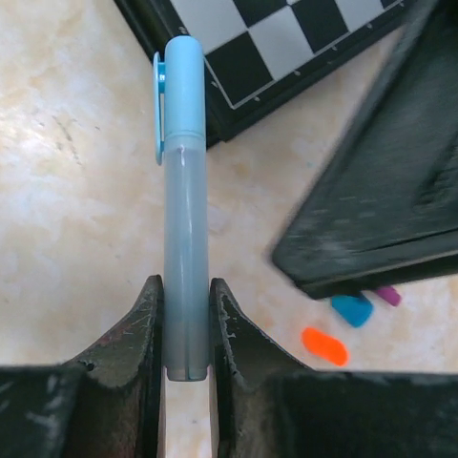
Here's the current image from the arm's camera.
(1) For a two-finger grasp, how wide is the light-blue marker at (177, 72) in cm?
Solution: 1.3
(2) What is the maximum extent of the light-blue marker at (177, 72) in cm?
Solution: 11.4
